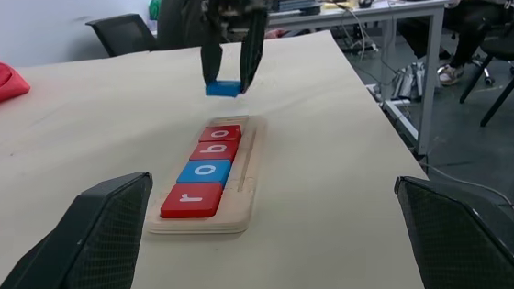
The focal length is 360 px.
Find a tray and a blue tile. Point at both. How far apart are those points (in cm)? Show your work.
Tray: at (244, 183), depth ≈ 24.6 cm
Blue tile: at (222, 88), depth ≈ 37.7 cm
Gap across the image ≈ 9.5 cm
Depth gap = 37.7 − 24.6 = 13.1 cm
Total distance = √(gap across the image² + depth gap²) = √(9.5² + 13.1²) = 16.2 cm
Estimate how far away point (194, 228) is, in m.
0.212
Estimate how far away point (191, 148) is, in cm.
33.4
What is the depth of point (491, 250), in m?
0.063
